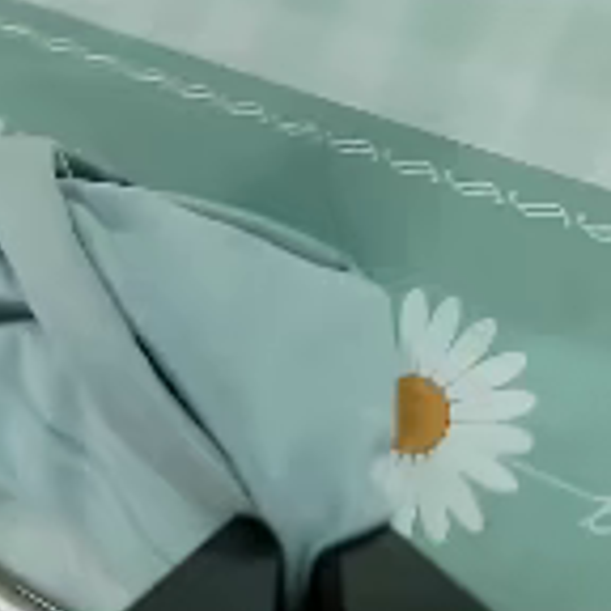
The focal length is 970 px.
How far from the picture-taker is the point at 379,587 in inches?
5.60

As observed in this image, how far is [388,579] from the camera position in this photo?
14.5cm

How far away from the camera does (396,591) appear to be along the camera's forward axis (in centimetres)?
14.1

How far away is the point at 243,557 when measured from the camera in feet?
0.499

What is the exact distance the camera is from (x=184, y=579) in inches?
5.64

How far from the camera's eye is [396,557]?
15.4cm

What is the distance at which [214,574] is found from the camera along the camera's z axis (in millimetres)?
146
